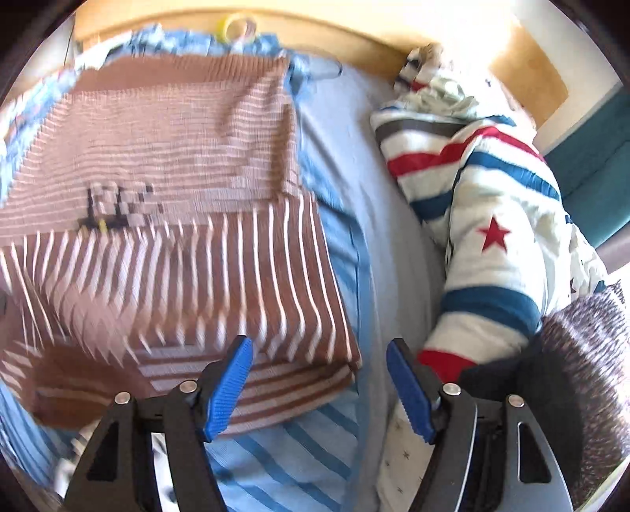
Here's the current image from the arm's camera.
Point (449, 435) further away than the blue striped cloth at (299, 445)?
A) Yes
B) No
B)
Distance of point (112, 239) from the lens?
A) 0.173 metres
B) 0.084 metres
A)
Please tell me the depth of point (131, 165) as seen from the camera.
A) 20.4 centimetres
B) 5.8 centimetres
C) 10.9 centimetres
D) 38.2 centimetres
A)
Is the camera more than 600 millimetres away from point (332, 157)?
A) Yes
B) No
B)
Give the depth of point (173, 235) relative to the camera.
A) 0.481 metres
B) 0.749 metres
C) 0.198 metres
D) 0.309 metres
C)
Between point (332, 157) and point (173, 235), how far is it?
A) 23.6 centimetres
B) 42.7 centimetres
A)
